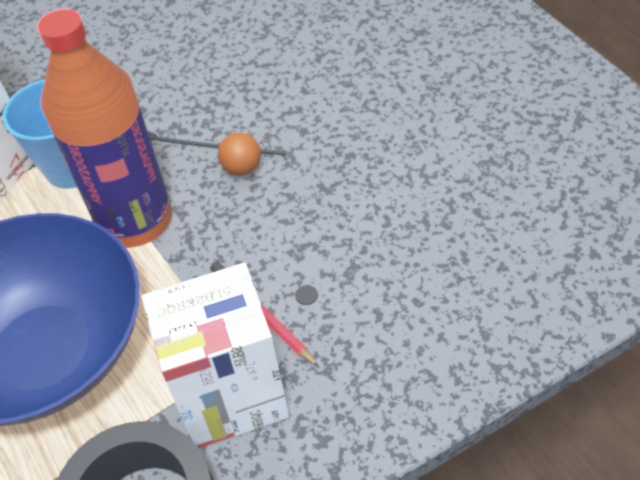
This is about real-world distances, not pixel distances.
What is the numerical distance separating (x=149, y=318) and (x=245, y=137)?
260 mm

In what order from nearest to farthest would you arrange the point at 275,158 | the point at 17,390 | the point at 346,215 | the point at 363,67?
1. the point at 17,390
2. the point at 346,215
3. the point at 275,158
4. the point at 363,67

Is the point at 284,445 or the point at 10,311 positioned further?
the point at 10,311

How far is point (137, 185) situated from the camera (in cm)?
67.4

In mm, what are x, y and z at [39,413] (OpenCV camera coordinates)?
(-192, 119, 567)

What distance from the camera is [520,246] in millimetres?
703

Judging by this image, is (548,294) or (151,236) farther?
(151,236)

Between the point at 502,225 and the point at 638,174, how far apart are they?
138 mm

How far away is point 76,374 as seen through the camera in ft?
2.120

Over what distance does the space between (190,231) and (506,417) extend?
313mm

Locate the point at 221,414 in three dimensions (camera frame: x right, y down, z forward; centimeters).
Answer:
(-6.9, 12.2, 57.9)

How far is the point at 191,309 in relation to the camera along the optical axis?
0.539 metres

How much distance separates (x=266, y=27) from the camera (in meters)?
0.902

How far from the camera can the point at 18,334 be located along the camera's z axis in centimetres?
67.3

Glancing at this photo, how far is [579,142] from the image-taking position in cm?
77.1

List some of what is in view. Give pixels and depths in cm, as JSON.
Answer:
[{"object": "ball", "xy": [239, 154], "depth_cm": 74.2}, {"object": "box", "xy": [217, 355], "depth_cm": 52.0}]

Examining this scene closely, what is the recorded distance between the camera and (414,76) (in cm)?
84.0

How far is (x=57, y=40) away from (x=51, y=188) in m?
0.235
